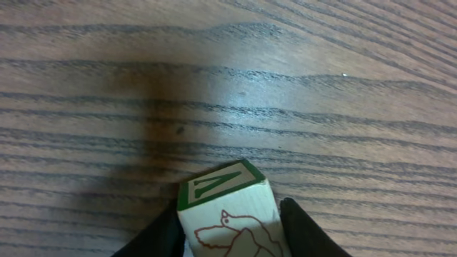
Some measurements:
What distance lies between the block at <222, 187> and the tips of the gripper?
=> about 0.7 in
